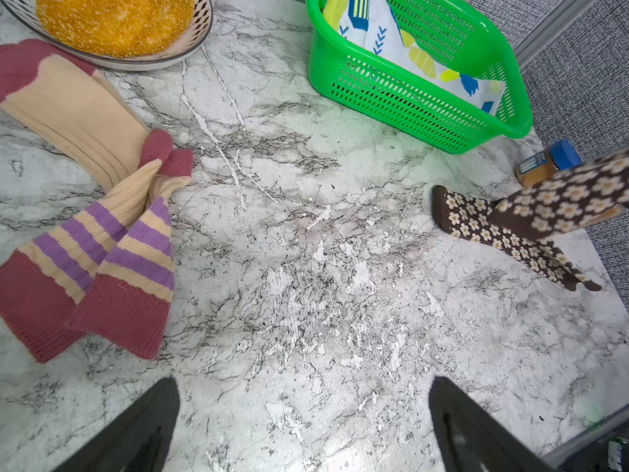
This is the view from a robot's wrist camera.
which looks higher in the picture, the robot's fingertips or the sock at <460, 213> The sock at <460, 213>
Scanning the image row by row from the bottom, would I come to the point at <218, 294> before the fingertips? No
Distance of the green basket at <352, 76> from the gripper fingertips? Approximately 36.5 cm
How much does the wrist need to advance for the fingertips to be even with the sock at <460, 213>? Approximately 31.5 cm
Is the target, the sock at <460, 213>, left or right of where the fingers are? Right
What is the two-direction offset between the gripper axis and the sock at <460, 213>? Right by 24.5 cm / down by 6.0 cm
